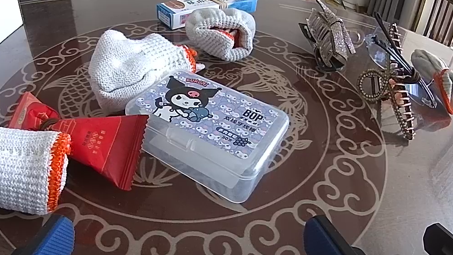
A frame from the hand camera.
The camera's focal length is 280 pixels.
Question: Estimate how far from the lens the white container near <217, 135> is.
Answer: 6.0 in

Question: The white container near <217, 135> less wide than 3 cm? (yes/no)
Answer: no

